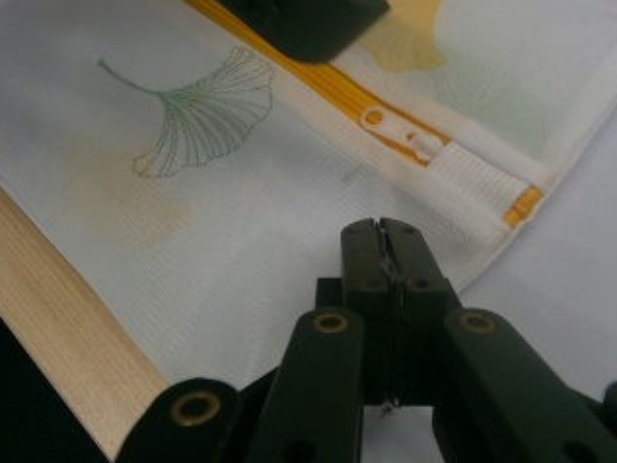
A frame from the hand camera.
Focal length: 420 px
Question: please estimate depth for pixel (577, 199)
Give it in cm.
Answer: Somewhere near 10.6 centimetres.

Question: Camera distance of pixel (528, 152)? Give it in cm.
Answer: That's 11.1 centimetres.

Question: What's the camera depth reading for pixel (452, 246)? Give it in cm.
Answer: Maybe 10.7 centimetres.

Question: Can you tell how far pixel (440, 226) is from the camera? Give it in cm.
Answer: Around 11.0 centimetres.

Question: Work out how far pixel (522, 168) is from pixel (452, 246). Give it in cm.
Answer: Roughly 2.9 centimetres.

